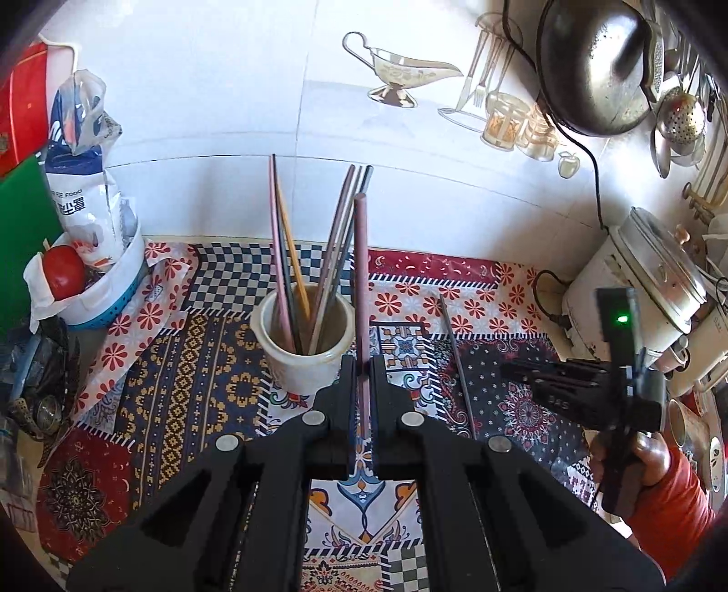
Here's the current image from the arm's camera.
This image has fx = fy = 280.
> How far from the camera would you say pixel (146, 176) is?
10.7in
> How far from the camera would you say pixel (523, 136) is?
11.2in
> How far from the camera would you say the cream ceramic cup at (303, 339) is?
11.1in
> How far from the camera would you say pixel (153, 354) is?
10.8in
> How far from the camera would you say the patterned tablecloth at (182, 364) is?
10.9in
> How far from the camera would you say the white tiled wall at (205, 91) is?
8.5in
